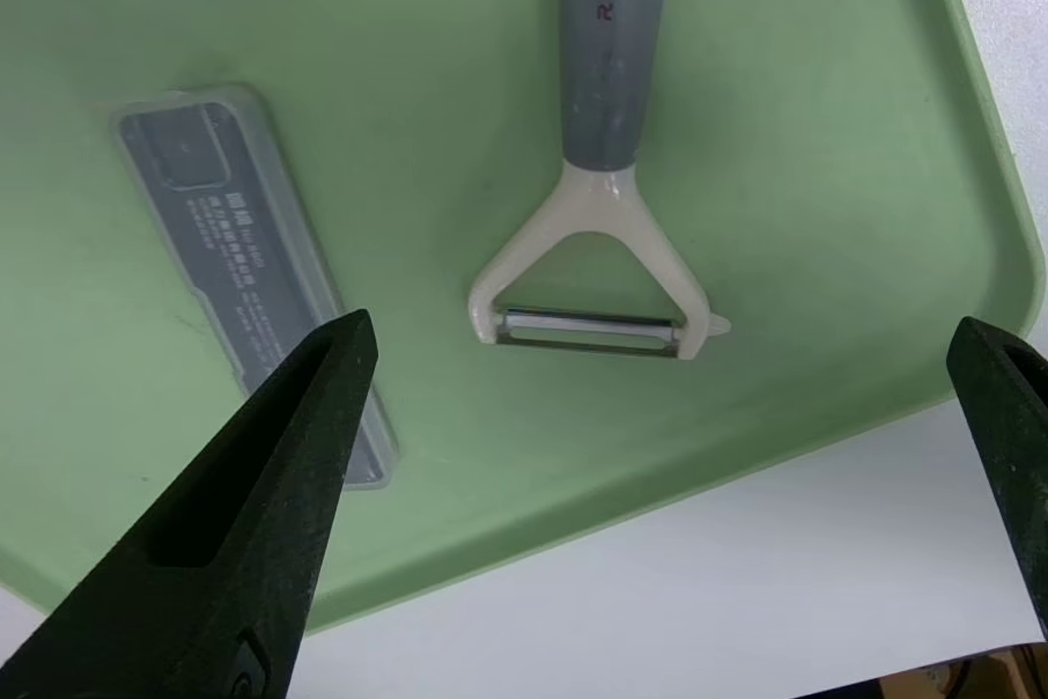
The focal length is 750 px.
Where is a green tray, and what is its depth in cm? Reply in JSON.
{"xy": [41, 380], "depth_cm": 25.0}
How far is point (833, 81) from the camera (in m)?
0.172
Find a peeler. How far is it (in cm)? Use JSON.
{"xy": [602, 183], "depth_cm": 18.0}
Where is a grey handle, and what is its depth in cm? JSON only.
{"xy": [596, 67], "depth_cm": 15.8}
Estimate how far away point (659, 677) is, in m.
0.314
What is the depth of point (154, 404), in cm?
25.1
